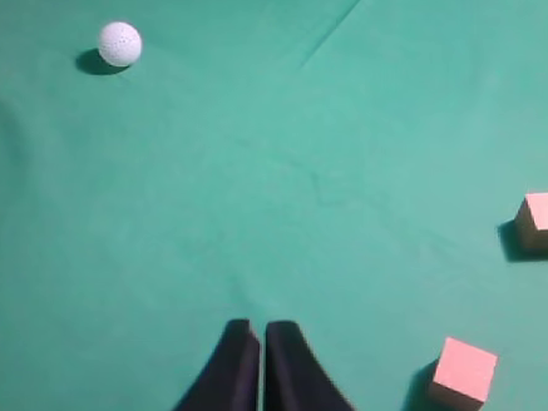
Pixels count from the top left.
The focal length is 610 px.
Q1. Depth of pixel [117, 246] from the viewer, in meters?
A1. 0.473m

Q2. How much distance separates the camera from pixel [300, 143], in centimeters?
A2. 53.1cm

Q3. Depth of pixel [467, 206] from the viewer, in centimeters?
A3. 48.3cm

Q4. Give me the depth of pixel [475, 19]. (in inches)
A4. 24.5in

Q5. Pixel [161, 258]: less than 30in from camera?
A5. yep

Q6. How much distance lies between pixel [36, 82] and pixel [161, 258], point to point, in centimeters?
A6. 25.0cm

